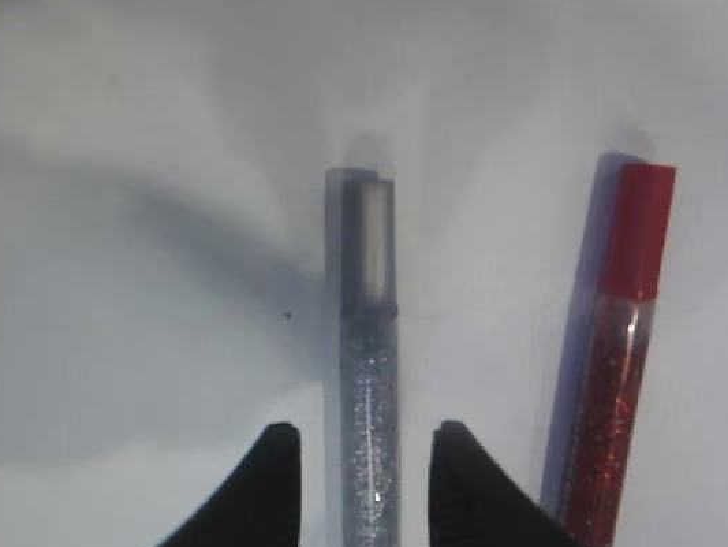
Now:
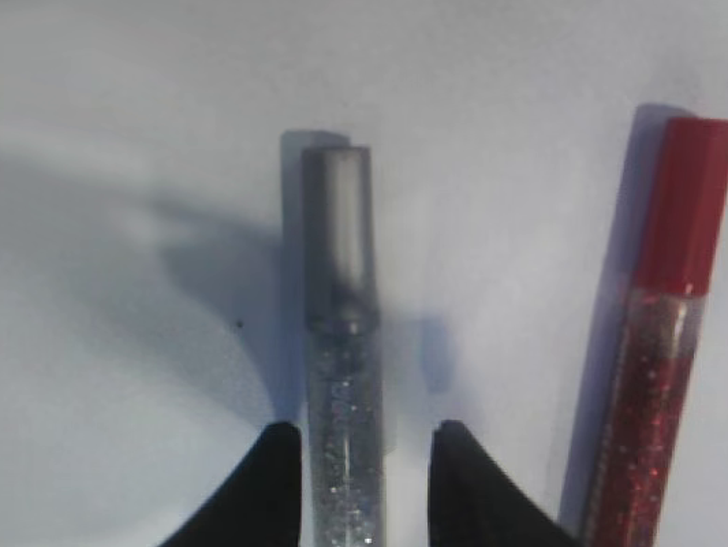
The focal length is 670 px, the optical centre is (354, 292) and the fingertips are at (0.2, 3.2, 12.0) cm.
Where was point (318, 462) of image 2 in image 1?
[347, 425]
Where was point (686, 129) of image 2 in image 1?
[637, 171]
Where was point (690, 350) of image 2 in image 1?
[643, 343]
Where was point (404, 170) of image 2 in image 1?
[420, 199]
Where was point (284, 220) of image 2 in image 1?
[327, 235]
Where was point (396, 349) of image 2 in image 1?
[410, 338]
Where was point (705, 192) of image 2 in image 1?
[651, 219]
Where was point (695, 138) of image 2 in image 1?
[644, 179]
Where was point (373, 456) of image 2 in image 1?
[391, 419]
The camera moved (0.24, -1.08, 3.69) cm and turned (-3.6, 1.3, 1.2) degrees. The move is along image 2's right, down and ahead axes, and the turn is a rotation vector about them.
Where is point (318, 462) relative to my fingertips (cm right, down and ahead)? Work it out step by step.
In image 1: (347, 425)
Lens distortion: small
With the camera's turn undone = (347, 425) rotated by (3.6, -1.3, -1.2) degrees = (334, 382)
Shift in y = 382 - 462 = -80 px
Pixels from centre = 382 - 292 = 90 px
Depth = (focal length * move down - pixels from centre * move ahead) / shift = (670 * (-1.08) - 90 * 3.69) / (-80) = (-723.6 - 332.1) / (-80) = -1055.7 / (-80) = 13.2 cm
Right of the camera = (x - centre x) * depth / focal length = (318 - 354) * 13.2 / 670 = -0.7 cm
Down from the camera = (y - centre y) * depth / focal length = (462 - 292) * 13.2 / 670 = 3.3 cm
Offset = (right, down, depth) - fingertips = (-0.7, 3.3, 13.2) - (0.2, 3.2, 12.0) = (-0.9, 0.1, 1.2) cm
Is that point where the fingertips would close? maybe
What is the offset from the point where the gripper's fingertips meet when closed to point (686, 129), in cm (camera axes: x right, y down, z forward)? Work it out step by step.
In image 1: (637, 171)
Lens distortion: small
With the camera's turn undone = (637, 171) rotated by (3.6, -1.3, -1.2) degrees = (620, 123)
Shift in x = 620 - 686 = -66 px
Pixels from centre = 620 - 354 = 266 px
Depth = (focal length * move right - pixels from centre * move ahead) / shift = (670 * 0.24 - 266 * 3.69) / (-66) = (160.8 - 981.54) / (-66) = -820.74 / (-66) = 12.4 cm
Right of the camera = (x - centre x) * depth / focal length = (686 - 354) * 12.4 / 670 = 6.1 cm
Down from the camera = (y - centre y) * depth / focal length = (129 - 292) * 12.4 / 670 = -3.0 cm
Offset = (right, down, depth) - fingertips = (6.1, -3.0, 12.4) - (0.2, 3.2, 12.0) = (5.9, -6.2, 0.4) cm
Is that point where the fingertips would close? no
